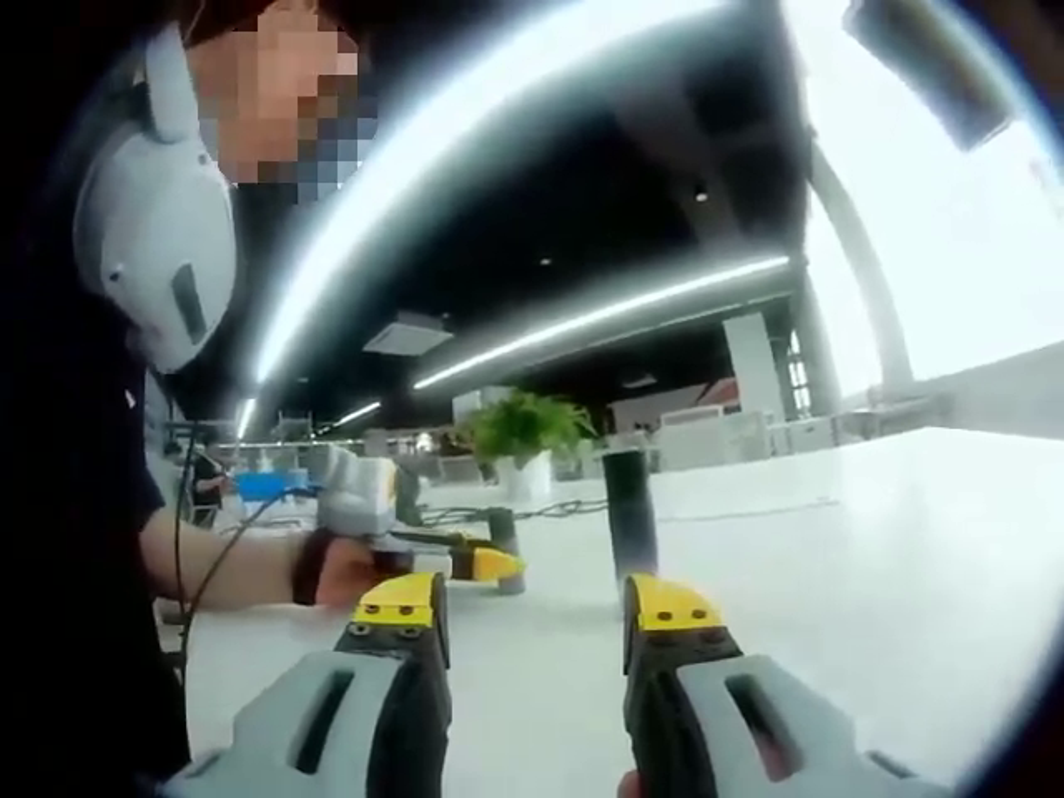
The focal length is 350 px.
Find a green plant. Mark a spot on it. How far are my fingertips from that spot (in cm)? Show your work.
Where the fingertips would meet: pixel (578, 552), depth ≈ 12.8 cm
Green plant: pixel (526, 424), depth ≈ 95.1 cm
Forward = object depth − fingertip depth = 95.1 − 12.8 = 82.3 cm
Right of the fingertips ≈ -7.2 cm
Down from the fingertips ≈ -1.1 cm
Straight-line distance = √(forward² + right² + down²) = √(82.3² + (-7.2)² + (-1.1)²) = 82.6 cm
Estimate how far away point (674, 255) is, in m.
3.147
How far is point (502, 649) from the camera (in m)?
0.199
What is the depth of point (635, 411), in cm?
501.7
